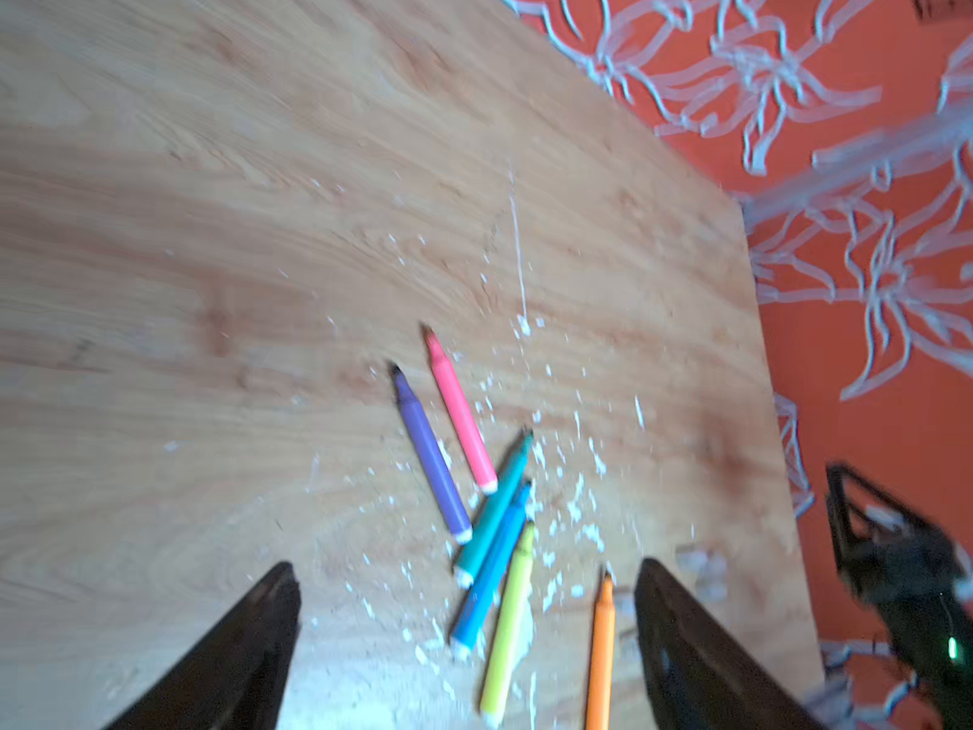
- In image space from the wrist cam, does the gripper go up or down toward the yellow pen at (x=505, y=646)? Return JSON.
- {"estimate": "down"}
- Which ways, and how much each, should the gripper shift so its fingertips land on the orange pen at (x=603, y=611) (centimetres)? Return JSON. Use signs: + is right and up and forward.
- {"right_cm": 12.4, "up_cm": -25.6, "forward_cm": 15.7}
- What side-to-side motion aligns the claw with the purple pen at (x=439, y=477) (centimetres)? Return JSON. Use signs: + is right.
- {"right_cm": -1.1}
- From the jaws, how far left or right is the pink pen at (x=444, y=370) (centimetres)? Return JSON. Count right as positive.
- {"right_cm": -0.8}
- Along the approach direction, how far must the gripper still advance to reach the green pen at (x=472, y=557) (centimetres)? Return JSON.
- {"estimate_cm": 13.3}
